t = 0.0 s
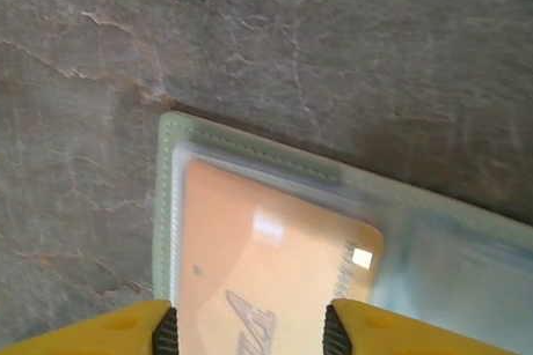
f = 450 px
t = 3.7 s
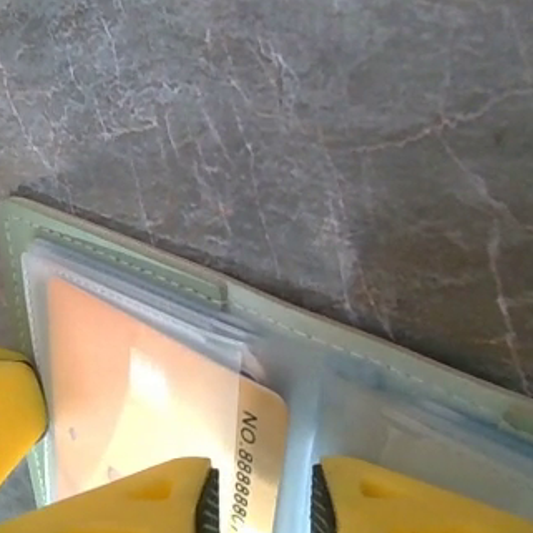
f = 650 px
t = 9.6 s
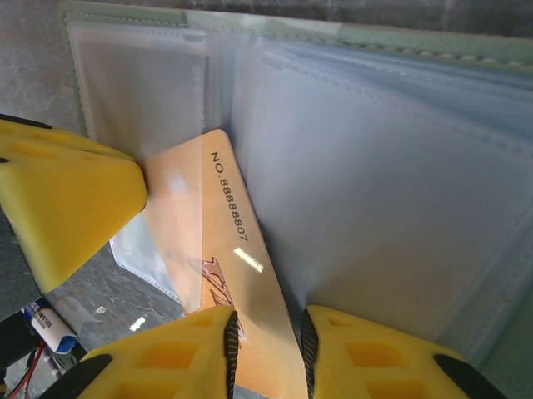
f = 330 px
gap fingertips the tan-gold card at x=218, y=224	3.1 cm.
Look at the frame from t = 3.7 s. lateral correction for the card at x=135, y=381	Left 2.4 cm.
